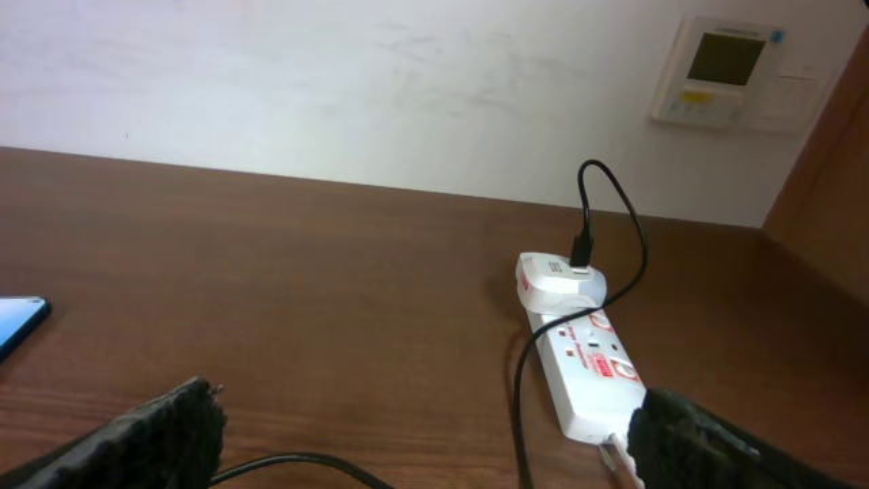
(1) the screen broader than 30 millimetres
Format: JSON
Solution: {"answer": true}
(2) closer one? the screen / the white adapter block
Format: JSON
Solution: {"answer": "white adapter block"}
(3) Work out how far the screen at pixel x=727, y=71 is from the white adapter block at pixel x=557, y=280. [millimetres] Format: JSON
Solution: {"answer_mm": 409}
